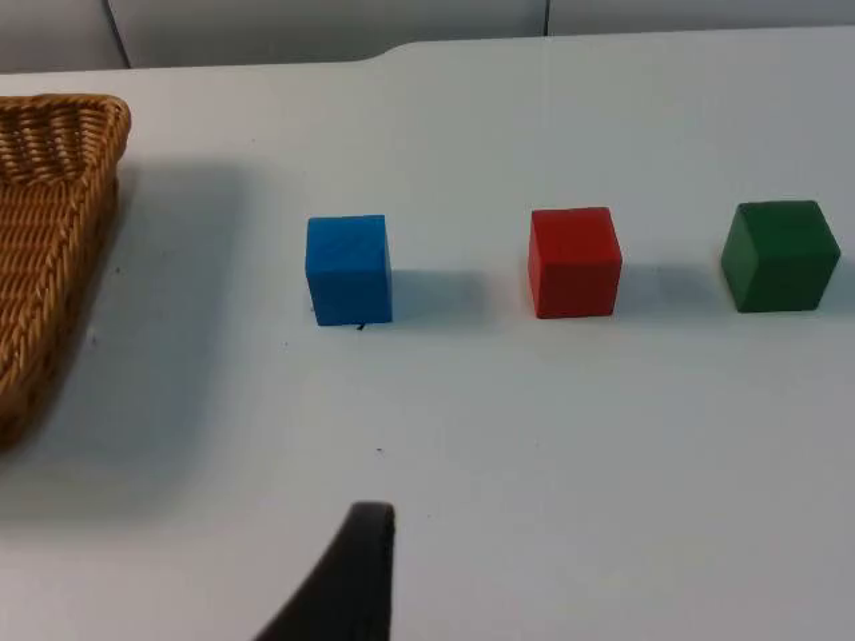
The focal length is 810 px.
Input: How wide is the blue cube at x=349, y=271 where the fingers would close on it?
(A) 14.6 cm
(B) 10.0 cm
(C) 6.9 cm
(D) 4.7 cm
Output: D
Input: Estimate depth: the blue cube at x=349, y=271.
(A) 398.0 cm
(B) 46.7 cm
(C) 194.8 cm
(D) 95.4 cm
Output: B
